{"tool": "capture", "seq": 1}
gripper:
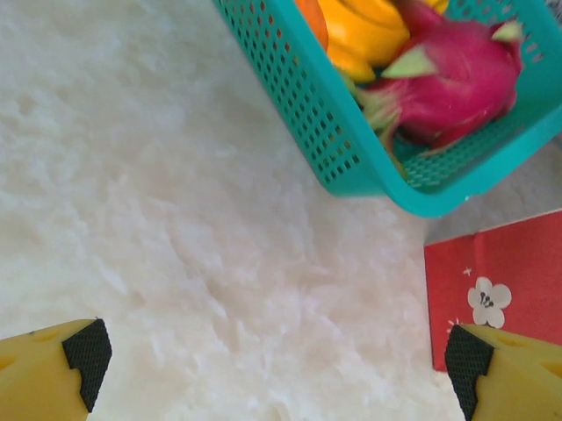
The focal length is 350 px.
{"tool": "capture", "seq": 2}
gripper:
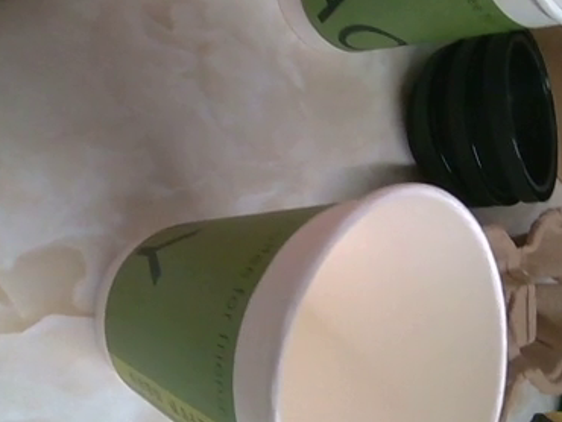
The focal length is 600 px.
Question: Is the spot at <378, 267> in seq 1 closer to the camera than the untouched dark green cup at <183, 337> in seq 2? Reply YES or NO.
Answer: NO.

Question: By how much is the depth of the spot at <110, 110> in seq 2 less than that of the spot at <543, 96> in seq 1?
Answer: 3.8 inches.

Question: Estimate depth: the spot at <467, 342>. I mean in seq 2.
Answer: Approximately 6.8 inches.

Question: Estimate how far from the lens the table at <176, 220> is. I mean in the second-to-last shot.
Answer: Approximately 9.6 inches.

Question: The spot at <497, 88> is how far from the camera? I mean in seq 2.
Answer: Approximately 11.1 inches.

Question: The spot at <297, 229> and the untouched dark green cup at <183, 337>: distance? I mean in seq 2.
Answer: Approximately 1.6 inches.

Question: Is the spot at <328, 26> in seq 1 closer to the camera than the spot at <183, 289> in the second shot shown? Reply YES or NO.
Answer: NO.

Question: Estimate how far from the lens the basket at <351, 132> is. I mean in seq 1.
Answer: Approximately 7.4 inches.

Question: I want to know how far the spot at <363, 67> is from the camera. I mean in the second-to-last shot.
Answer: Approximately 11.6 inches.

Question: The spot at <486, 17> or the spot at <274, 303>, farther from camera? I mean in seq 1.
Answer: The spot at <486, 17>.

